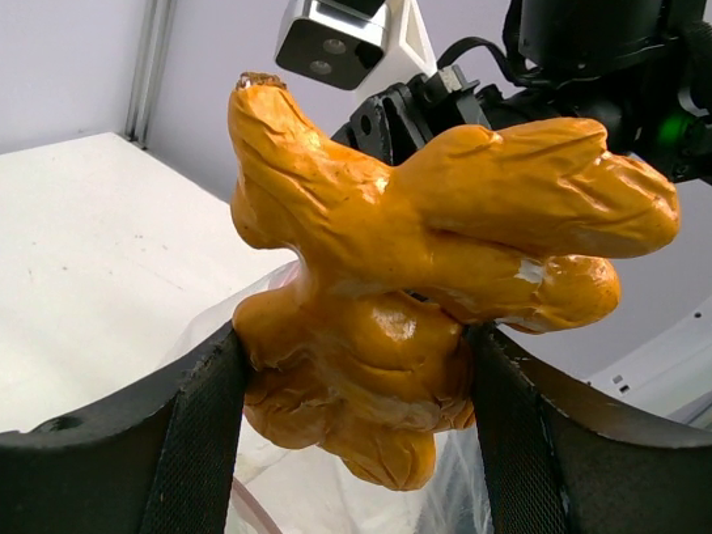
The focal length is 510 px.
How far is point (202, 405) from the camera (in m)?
0.101
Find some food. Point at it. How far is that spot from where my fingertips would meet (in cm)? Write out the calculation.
Where the fingertips would meet: pixel (360, 330), depth ≈ 14.9 cm
Food: pixel (498, 225), depth ≈ 11.0 cm
Forward = object depth − fingertip depth = 11.0 − 14.9 = -3.9 cm
Right of the fingertips ≈ 3.0 cm
Down from the fingertips ≈ -2.7 cm
Total distance = √(forward² + right² + down²) = √((-3.9)² + 3.0² + (-2.7)²) = 5.6 cm
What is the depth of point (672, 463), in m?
0.051
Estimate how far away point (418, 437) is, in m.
0.135
